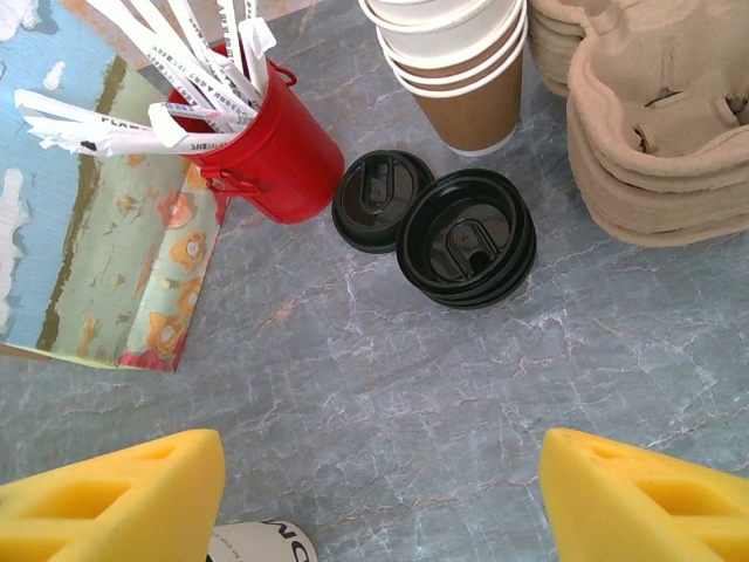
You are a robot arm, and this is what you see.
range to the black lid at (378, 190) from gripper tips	29.1cm
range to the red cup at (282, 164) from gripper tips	28.0cm
